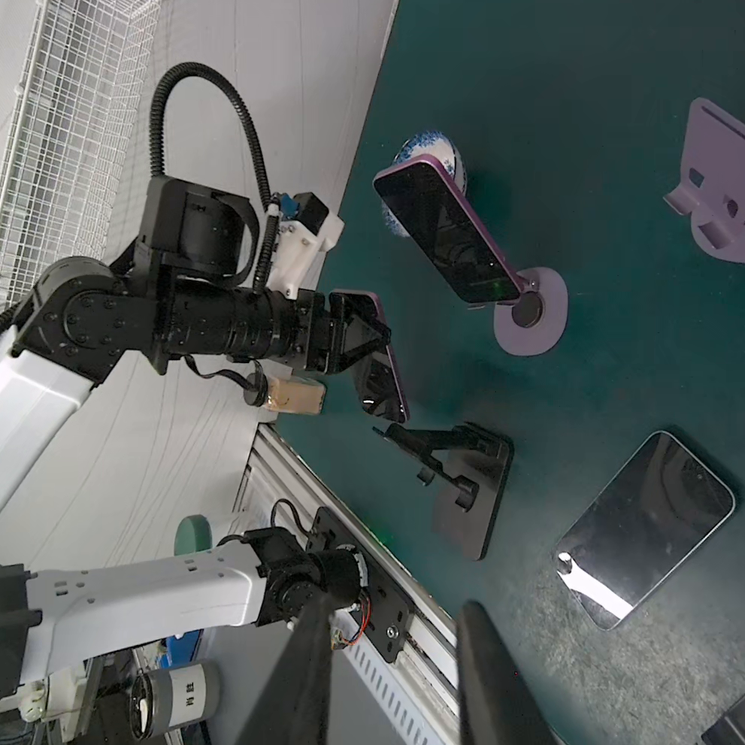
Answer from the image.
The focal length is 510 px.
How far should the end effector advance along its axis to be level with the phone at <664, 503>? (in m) 0.235 meters
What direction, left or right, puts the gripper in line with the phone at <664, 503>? right
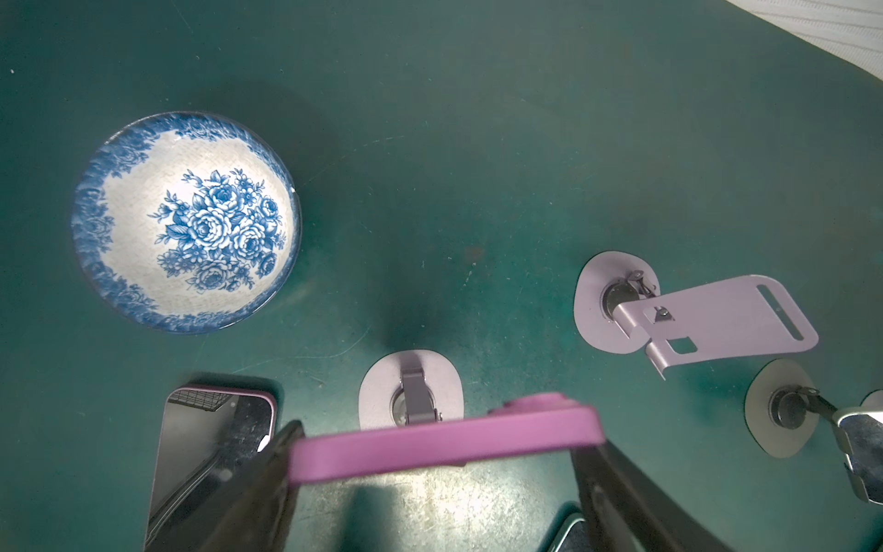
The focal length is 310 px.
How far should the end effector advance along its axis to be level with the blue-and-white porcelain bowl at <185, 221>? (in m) 0.140 meters
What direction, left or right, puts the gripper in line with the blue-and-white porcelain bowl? left
